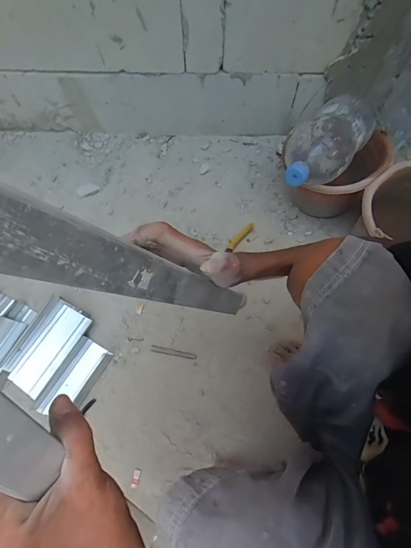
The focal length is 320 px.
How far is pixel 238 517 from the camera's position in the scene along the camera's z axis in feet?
0.715

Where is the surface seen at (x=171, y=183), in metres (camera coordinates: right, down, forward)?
(-0.097, -0.257, 0.904)

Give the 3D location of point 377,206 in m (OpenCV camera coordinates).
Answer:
(0.369, -0.145, 0.682)

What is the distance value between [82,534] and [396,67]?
3.213 feet

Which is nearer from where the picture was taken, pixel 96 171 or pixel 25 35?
pixel 25 35

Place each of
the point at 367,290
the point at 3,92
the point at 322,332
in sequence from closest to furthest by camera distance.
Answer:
the point at 367,290 < the point at 322,332 < the point at 3,92

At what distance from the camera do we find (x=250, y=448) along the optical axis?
62.7 centimetres

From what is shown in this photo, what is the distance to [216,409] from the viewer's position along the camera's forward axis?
0.673m

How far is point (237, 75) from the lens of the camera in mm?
811

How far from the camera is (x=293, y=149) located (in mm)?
618

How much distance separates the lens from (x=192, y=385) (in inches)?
27.21

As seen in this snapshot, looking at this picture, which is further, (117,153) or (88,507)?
(117,153)

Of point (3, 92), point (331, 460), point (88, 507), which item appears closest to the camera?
point (88, 507)

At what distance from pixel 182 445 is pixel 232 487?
1.463 ft

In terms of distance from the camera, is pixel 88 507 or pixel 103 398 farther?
pixel 103 398

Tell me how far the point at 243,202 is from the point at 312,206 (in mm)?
182

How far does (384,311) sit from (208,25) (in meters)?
0.767

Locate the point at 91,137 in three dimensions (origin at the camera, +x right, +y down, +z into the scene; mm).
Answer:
(-355, -427, 993)

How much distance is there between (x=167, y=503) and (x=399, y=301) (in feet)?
0.818

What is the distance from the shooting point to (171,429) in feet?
2.143

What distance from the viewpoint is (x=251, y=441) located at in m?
0.636

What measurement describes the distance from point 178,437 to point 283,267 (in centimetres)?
43.8

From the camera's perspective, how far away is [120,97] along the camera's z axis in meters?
0.889
